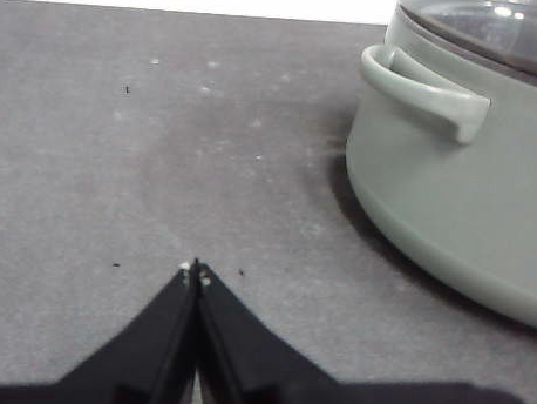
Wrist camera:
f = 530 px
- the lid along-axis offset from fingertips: 28.2 centimetres
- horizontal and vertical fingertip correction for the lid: right: 22.0 centimetres; up: 4.5 centimetres
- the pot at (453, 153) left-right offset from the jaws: right: 12.9 centimetres
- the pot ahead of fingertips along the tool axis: 13.8 centimetres
